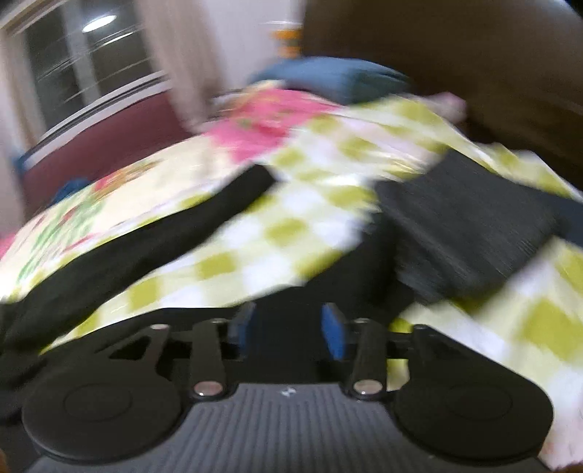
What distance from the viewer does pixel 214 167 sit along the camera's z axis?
2.093 feet

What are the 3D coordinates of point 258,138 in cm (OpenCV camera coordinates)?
(-7.8, -27.6, 65.2)

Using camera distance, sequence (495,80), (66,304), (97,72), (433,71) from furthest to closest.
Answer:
(97,72) > (433,71) > (495,80) > (66,304)

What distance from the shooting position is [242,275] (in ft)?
1.10

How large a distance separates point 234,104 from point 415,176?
3.115 feet

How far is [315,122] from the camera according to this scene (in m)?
0.55

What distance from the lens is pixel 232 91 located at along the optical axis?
1835 mm

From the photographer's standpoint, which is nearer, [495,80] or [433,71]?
[495,80]

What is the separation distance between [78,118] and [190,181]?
77.71 inches

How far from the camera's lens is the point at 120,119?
62.37 inches

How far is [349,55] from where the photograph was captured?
2.410ft

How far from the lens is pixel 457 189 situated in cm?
28.2

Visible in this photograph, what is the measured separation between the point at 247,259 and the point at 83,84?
2475 mm

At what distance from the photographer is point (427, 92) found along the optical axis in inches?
21.31

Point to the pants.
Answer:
[146,237]

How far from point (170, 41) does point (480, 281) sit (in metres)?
2.20

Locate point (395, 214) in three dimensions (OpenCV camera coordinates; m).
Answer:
(0.111, -0.033, 0.269)

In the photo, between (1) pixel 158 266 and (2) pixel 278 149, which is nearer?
(1) pixel 158 266
